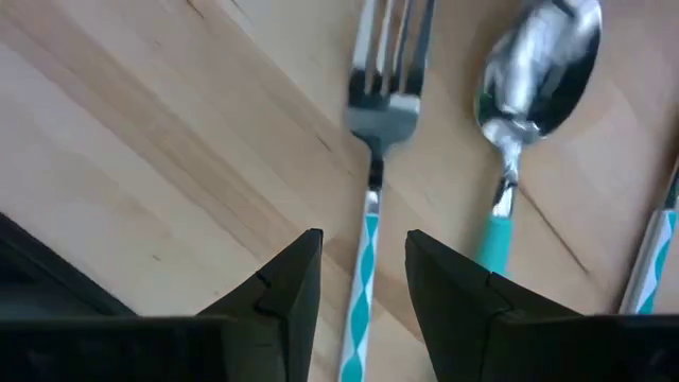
are the fingers sitting to the right of the spoon located at (526, 96)? Yes or no?
No
What 3D move in camera directions (left/right, up/down, forward/back) takes the spoon located at (526, 96) to the position of the fork located at (383, 123)?
0.049 m to the left; 0.007 m down; 0.015 m forward
